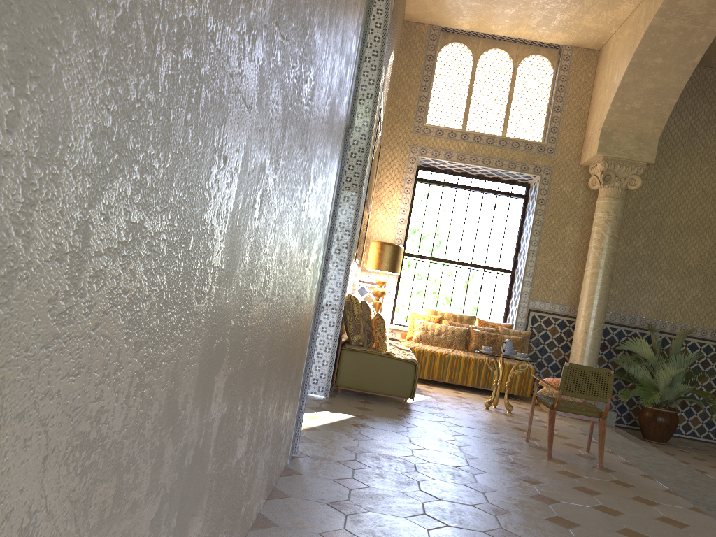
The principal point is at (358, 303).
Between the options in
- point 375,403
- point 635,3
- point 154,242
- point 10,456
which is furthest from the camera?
point 635,3

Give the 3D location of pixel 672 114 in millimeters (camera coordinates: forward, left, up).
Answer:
(13963, -7104, 4257)

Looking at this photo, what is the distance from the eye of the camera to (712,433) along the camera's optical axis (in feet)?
45.9

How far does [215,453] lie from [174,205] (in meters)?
1.33

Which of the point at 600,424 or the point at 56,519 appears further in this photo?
the point at 600,424

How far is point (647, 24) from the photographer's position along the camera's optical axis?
11213 mm

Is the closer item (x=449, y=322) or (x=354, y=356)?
(x=354, y=356)

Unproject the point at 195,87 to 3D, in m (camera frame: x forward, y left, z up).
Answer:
(1.65, 0.43, 0.58)

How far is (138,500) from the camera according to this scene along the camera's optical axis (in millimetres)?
1756

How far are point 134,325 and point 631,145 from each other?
13.4 metres

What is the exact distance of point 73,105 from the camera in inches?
42.4

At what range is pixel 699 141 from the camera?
45.7 ft

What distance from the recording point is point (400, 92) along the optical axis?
14.2 m

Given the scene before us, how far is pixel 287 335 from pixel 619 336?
1179cm

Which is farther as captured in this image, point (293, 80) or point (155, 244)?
point (293, 80)

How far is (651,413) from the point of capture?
1257 centimetres

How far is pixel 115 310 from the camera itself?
4.54 ft

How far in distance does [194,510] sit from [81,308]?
1445mm

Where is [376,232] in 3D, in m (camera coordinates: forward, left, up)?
(14.23, -0.43, 1.62)

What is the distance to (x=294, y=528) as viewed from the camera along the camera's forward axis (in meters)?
4.10

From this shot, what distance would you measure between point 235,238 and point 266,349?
118 cm

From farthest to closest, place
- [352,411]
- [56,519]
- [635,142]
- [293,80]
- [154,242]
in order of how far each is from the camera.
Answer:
1. [635,142]
2. [352,411]
3. [293,80]
4. [154,242]
5. [56,519]

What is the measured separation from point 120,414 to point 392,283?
12805 millimetres
